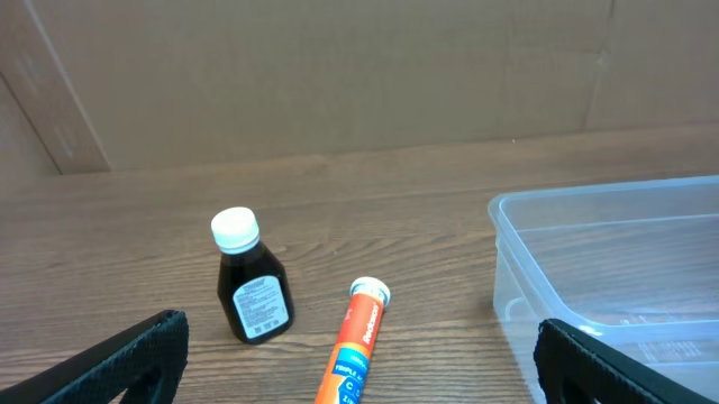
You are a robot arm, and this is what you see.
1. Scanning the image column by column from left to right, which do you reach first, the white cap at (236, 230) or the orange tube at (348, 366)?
The white cap.
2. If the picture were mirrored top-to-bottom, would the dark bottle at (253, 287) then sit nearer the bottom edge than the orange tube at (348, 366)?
Yes.
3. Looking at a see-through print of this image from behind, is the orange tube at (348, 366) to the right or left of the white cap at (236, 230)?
Left.
